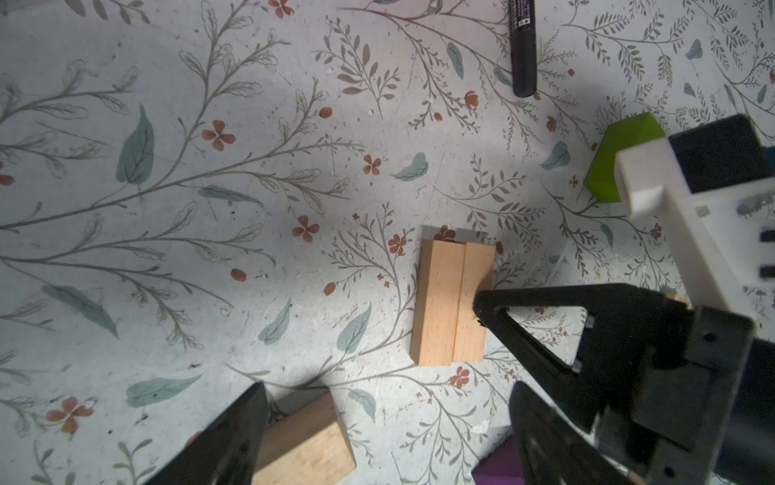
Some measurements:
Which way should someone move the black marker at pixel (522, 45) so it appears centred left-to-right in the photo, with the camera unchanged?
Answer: left
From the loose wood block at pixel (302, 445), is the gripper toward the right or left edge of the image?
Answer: right
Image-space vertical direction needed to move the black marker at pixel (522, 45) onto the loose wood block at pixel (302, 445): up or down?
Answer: down
